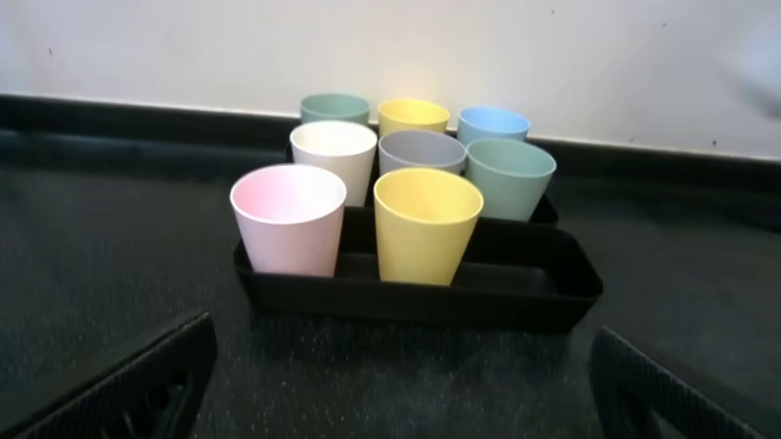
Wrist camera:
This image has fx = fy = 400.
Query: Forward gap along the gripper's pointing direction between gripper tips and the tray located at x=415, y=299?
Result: In the gripper's forward direction, the gap from the tips to the tray located at x=415, y=299 measures 15.4 cm.
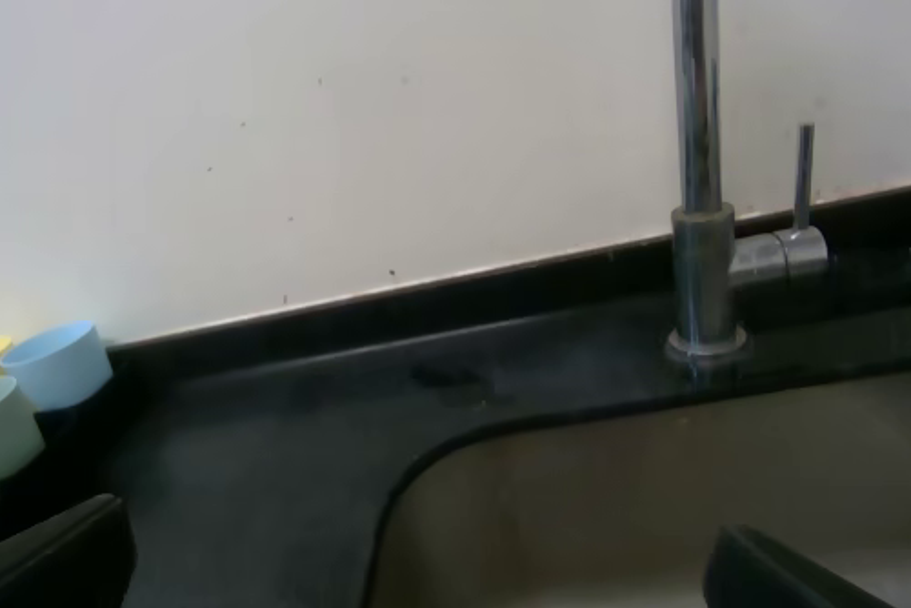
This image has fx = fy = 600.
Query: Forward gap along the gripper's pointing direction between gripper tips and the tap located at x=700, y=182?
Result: In the gripper's forward direction, the gap from the tips to the tap located at x=700, y=182 measures 28.6 cm.
